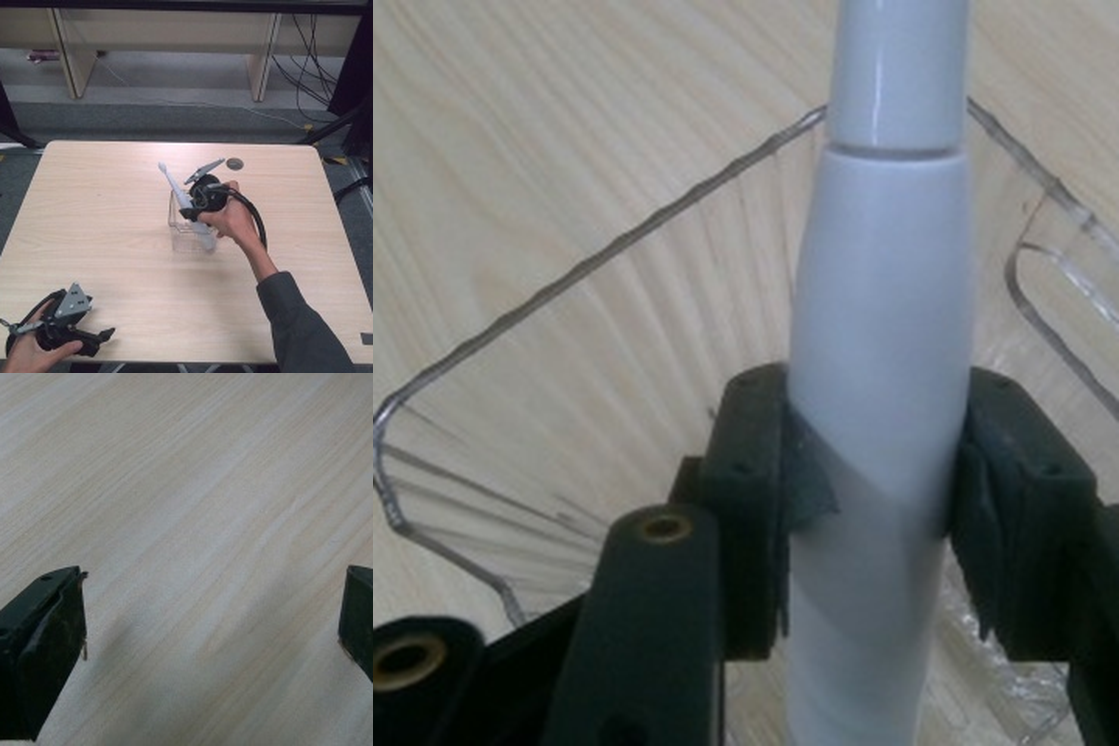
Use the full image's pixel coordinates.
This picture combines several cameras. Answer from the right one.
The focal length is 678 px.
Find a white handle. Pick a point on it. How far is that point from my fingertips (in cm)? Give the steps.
Where the fingertips would meet: pixel (857, 411), depth ≈ 11.2 cm
White handle: pixel (878, 312), depth ≈ 8.1 cm
Ahead = object depth − fingertip depth = 8.1 − 11.2 = -3.1 cm
Right of the fingertips ≈ 0.0 cm
Down from the fingertips ≈ -1.4 cm
Total distance = √(ahead² + right² + down²) = √((-3.1)² + 0.0² + (-1.4)²) = 3.4 cm
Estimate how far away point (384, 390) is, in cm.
19.8
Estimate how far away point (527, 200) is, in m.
0.223
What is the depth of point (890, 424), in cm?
8.5
